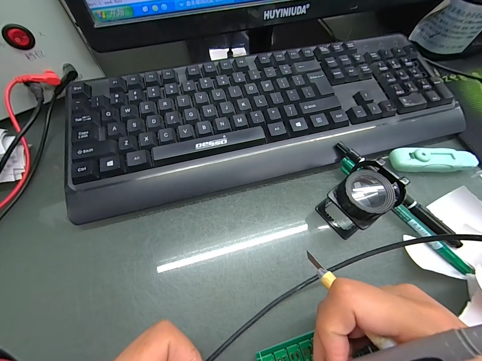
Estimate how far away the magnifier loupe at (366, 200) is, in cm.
19.2
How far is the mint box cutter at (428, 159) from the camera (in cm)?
23.7
